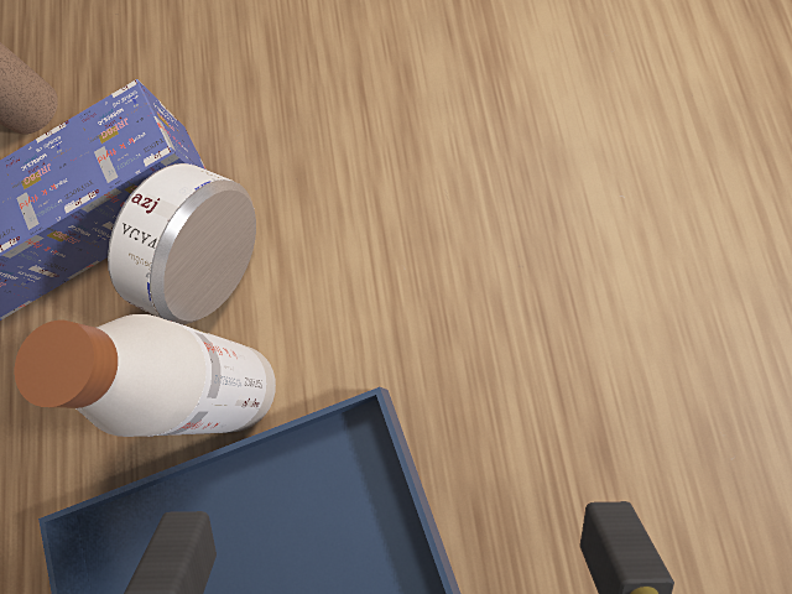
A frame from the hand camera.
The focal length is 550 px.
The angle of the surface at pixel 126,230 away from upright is 78°.
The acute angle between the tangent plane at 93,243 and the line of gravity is 0°.
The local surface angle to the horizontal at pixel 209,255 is 90°.
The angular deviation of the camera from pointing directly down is 15°.
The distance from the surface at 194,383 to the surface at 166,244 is 7.4 cm.
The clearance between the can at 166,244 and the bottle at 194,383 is 1.1 cm.
